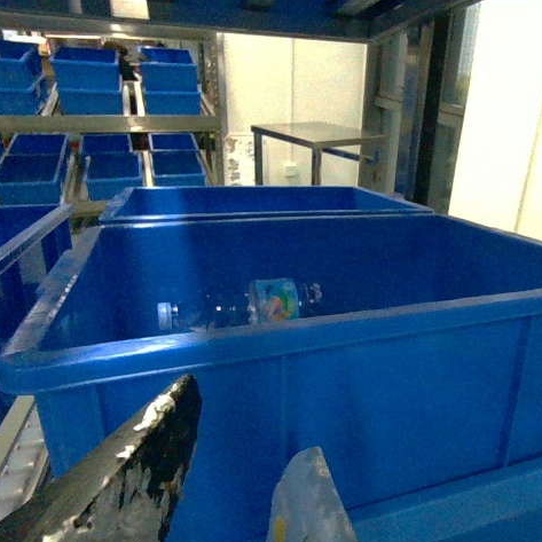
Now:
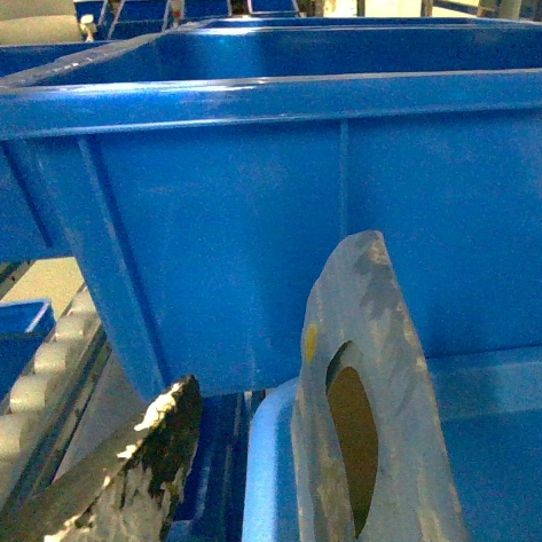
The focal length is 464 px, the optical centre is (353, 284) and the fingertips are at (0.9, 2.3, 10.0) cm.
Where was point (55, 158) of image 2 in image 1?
[63, 397]
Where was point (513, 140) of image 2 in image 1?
[400, 352]
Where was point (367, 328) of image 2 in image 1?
[322, 525]
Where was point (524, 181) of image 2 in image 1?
[409, 377]
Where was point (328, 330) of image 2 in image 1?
[293, 524]
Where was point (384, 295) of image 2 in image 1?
[329, 500]
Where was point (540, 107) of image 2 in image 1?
[413, 333]
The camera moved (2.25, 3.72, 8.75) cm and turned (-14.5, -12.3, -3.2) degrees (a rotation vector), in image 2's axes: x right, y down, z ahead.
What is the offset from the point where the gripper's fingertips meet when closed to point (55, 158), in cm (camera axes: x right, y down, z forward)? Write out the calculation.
Same point in image 1: (63, 397)
Lens distortion: small
With the camera's turn undone = (63, 397) rotated by (14.5, 12.3, 3.2) degrees = (190, 260)
Disparity in x = 190 - 55 = 135 px
Pixels from centre = 190 - 353 = -163 px
Depth = (focal length * move right - pixels from centre * move ahead) / disparity = (464 * 2.25 - (-163) * 8.75) / 135 = (1044 - (-1426.25)) / 135 = 2470.25 / 135 = 18.3 cm
Right of the camera = (x - centre x) * depth / focal length = (55 - 353) * 18.3 / 464 = -11.8 cm
Down from the camera = (y - centre y) * depth / focal length = (158 - 284) * 18.3 / 464 = -5.0 cm
Offset = (right, down, depth) - fingertips = (-11.8, -5.0, 18.3) - (0.9, 2.3, 10.0) = (-12.7, -7.3, 8.3) cm
If I closed now, would that point be between the fingertips? no
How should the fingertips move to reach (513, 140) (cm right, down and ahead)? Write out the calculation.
Same point in image 1: (400, 352)
Lens distortion: small
With the camera's turn undone = (400, 352) rotated by (14.5, 12.3, 3.2) degrees = (504, 239)
Disparity in y = 239 - 140 = 99 px
Pixels from centre = 239 - 284 = -45 px
Depth = (focal length * move down - pixels from centre * move ahead) / disparity = (464 * 3.72 - (-45) * 8.75) / 99 = (1726.08 - (-393.75)) / 99 = 2119.83 / 99 = 21.4 cm
Right of the camera = (x - centre x) * depth / focal length = (513 - 353) * 21.4 / 464 = 7.4 cm
Down from the camera = (y - centre y) * depth / focal length = (140 - 284) * 21.4 / 464 = -6.6 cm
Offset = (right, down, depth) - fingertips = (7.4, -6.6, 21.4) - (0.9, 2.3, 10.0) = (6.5, -8.9, 11.4) cm
If I closed now, would that point be between the fingertips? no
